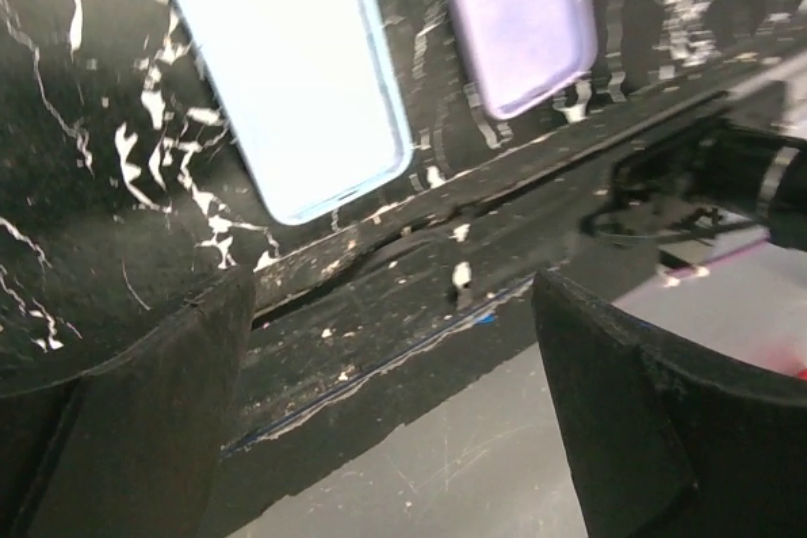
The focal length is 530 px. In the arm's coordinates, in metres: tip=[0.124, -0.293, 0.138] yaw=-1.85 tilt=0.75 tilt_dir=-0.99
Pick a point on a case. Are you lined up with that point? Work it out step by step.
Case: pixel (267, 50)
Going straight down, the gripper lands at: (264, 186)
Error right in the picture ≈ 0.005 m
Error up in the picture ≈ 0.060 m
Picture right, in the arm's axes = (cos(yaw), sin(yaw)) = (cos(-1.85), sin(-1.85)) = (-0.276, -0.961)
Picture up, in the arm's axes = (-sin(yaw), cos(yaw)) = (0.961, -0.276)
Move = error right · picture right + error up · picture up = 0.005 · (-0.276, -0.961) + 0.060 · (0.961, -0.276) = (0.056, -0.021) m
Target = tip + move = (0.124, -0.293) + (0.056, -0.021) = (0.180, -0.314) m
Length of the move = √(0.056² + (-0.021)²) = 0.060 m
Lined up (within 0.02 m)? 0.060 ≥ 0.02, so no
